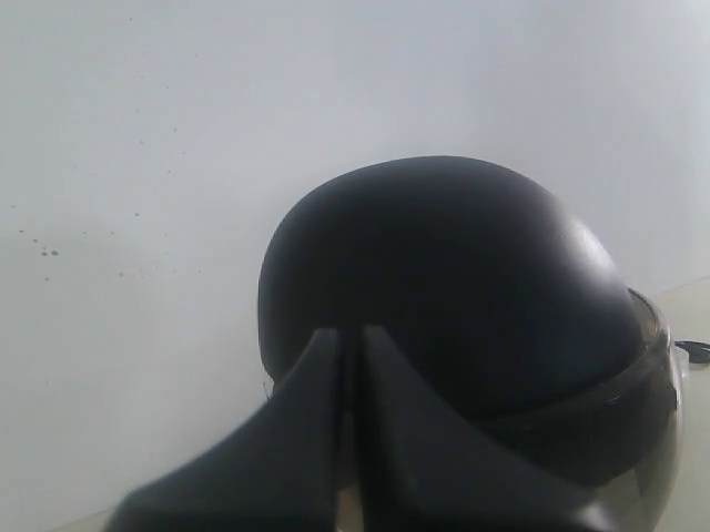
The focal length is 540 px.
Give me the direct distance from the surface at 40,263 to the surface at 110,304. 0.079 meters or so.
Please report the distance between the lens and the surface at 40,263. The camera is 0.550 meters from the surface at 40,263.
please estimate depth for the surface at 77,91 Roughly 0.538 meters from the viewpoint.
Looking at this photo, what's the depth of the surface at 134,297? The camera is 0.599 meters from the surface at 134,297.
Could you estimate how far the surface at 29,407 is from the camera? It's 0.570 meters away.
